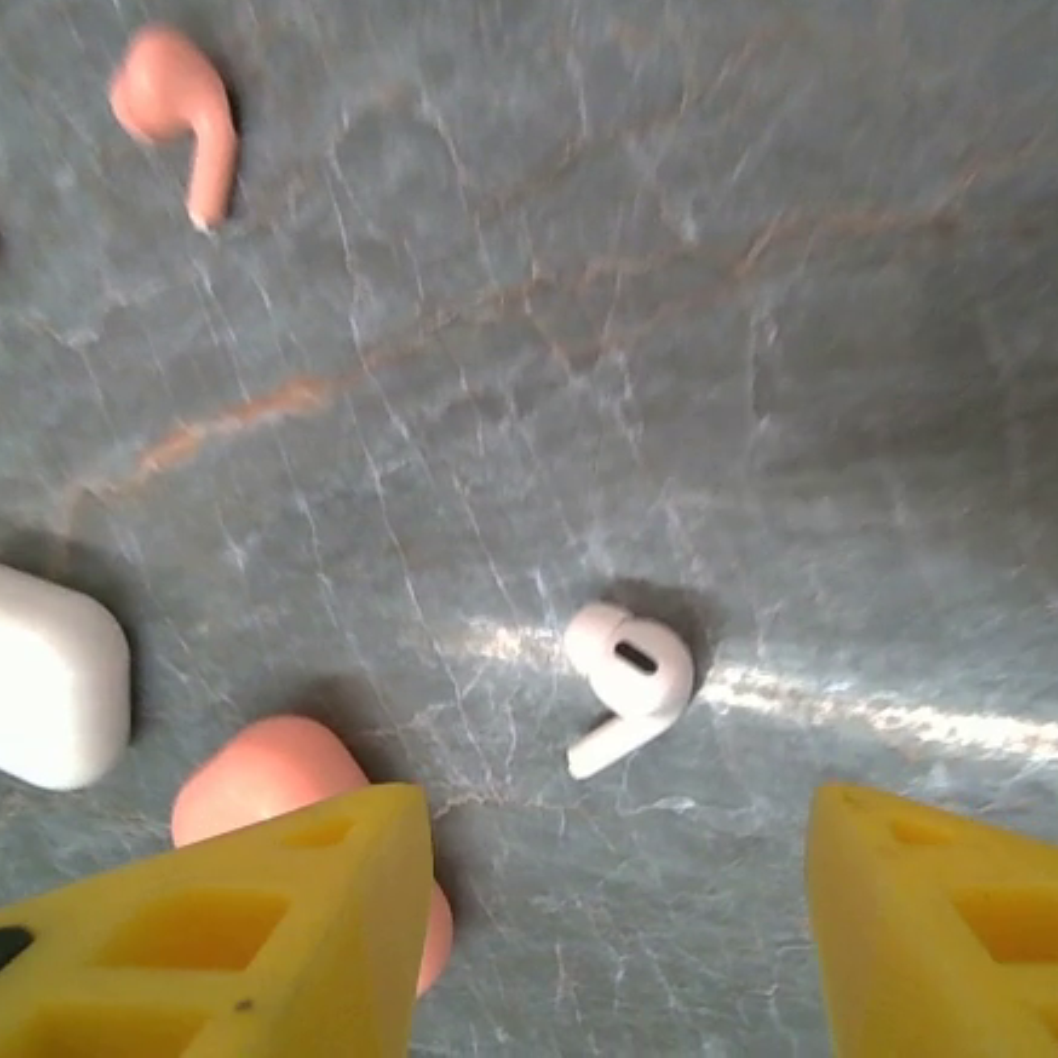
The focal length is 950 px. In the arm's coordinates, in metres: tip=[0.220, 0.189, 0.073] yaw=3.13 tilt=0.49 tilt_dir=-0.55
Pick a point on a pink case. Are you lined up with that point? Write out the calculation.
Pink case: pixel (267, 775)
Going straight down, the gripper lands at: (780, 620)
Error right in the picture ≈ -0.089 m
Error up in the picture ≈ -0.038 m
Picture right, in the arm's axes = (cos(yaw), sin(yaw)) = (cos(3.13), sin(3.13)) = (-1.000, 0.012)
Picture up, in the arm's axes = (-sin(yaw), cos(yaw)) = (-0.012, -1.000)
Move = error right × picture right + error up × picture up = -0.089 × (-1.000, 0.012) + (-0.038) × (-0.012, -1.000) = (0.089, 0.037) m
Target = tip + move = (0.220, 0.189) + (0.089, 0.037) = (0.309, 0.226) m
Length of the move = √(0.089² + 0.037²) = 0.096 m
Lined up (within 0.02 m)? 0.096 ≥ 0.02, so no
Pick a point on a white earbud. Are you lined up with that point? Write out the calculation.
White earbud: pixel (628, 669)
Going straight down, the gripper lands at: (780, 620)
Error right in the picture ≈ -0.020 m
Error up in the picture ≈ -0.007 m
Picture right, in the arm's axes = (cos(yaw), sin(yaw)) = (cos(3.13), sin(3.13)) = (-1.000, 0.012)
Picture up, in the arm's axes = (-sin(yaw), cos(yaw)) = (-0.012, -1.000)
Move = error right × picture right + error up × picture up = -0.020 × (-1.000, 0.012) + (-0.007) × (-0.012, -1.000) = (0.020, 0.007) m
Target = tip + move = (0.220, 0.189) + (0.020, 0.007) = (0.240, 0.196) m
Length of the move = √(0.020² + 0.007²) = 0.021 m
Lined up (within 0.02 m)? 0.021 ≥ 0.02, so no
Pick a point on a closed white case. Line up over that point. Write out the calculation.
Closed white case: pixel (8, 669)
Going straight down, the gripper lands at: (780, 620)
Error right in the picture ≈ -0.155 m
Error up in the picture ≈ -0.028 m
Picture right, in the arm's axes = (cos(yaw), sin(yaw)) = (cos(3.13), sin(3.13)) = (-1.000, 0.012)
Picture up, in the arm's axes = (-sin(yaw), cos(yaw)) = (-0.012, -1.000)
Move = error right × picture right + error up × picture up = -0.155 × (-1.000, 0.012) + (-0.028) × (-0.012, -1.000) = (0.155, 0.026) m
Target = tip + move = (0.220, 0.189) + (0.155, 0.026) = (0.375, 0.215) m
Length of the move = √(0.155² + 0.026²) = 0.157 m
Lined up to begin with (within 0.02 m)? 0.157 ≥ 0.02, so no
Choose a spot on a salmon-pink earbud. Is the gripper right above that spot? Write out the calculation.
Salmon-pink earbud: pixel (180, 105)
Going straight down, the gripper lands at: (780, 620)
Error right in the picture ≈ -0.103 m
Error up in the picture ≈ 0.081 m
Picture right, in the arm's axes = (cos(yaw), sin(yaw)) = (cos(3.13), sin(3.13)) = (-1.000, 0.012)
Picture up, in the arm's axes = (-sin(yaw), cos(yaw)) = (-0.012, -1.000)
Move = error right × picture right + error up × picture up = -0.103 × (-1.000, 0.012) + 0.081 × (-0.012, -1.000) = (0.102, -0.082) m
Target = tip + move = (0.220, 0.189) + (0.102, -0.082) = (0.322, 0.107) m
Length of the move = √(0.102² + (-0.082)²) = 0.131 m
Lined up (within 0.02 m)? 0.131 ≥ 0.02, so no
